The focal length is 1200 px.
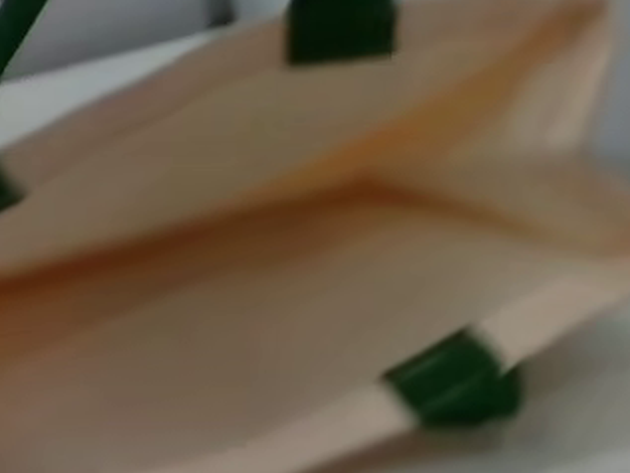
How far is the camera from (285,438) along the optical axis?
0.430 meters

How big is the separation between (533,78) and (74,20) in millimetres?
569

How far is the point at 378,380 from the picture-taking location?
0.438 metres

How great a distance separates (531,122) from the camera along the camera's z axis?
473mm

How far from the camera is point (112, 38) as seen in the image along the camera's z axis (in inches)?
38.54

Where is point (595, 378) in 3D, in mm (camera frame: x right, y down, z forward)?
(107, 54, 474)

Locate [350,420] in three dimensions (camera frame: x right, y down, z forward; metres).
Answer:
(0.012, 0.065, 0.430)

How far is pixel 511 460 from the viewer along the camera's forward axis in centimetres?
43.2

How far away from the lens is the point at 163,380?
0.463 m

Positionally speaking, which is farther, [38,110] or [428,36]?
[38,110]

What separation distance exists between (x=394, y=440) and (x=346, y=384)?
0.026m

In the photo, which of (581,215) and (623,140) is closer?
(581,215)

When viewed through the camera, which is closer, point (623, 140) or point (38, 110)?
point (623, 140)

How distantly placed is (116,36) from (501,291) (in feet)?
1.940

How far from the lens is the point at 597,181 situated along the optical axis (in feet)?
1.541

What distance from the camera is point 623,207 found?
0.468 meters

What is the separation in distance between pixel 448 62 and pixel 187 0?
0.582 metres

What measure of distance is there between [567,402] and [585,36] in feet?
0.452

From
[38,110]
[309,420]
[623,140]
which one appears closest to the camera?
[309,420]

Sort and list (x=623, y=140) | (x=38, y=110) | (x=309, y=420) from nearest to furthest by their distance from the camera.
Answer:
(x=309, y=420), (x=623, y=140), (x=38, y=110)

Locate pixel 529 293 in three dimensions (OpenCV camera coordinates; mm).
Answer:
(81, 21, 465)

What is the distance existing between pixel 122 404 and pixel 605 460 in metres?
0.175

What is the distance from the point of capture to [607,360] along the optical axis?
483 mm
